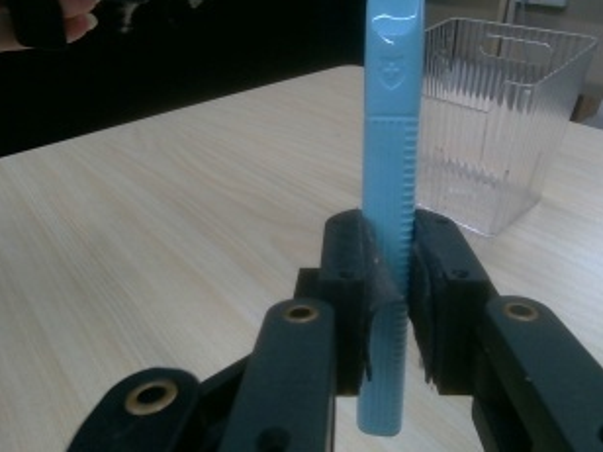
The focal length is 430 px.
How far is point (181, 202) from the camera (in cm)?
32.6
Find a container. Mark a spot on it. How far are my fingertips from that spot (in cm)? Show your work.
Where the fingertips would meet: pixel (381, 241), depth ≈ 11.2 cm
Container: pixel (506, 71), depth ≈ 31.0 cm
Forward = object depth - fingertip depth = 31.0 - 11.2 = 19.8 cm
Right of the fingertips ≈ 10.7 cm
Down from the fingertips ≈ -11.3 cm
Total distance = sqrt(forward^2 + right^2 + down^2) = sqrt(19.8^2 + 10.7^2 + (-11.3)^2) = 25.2 cm
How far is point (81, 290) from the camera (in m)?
0.249
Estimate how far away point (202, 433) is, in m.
0.056
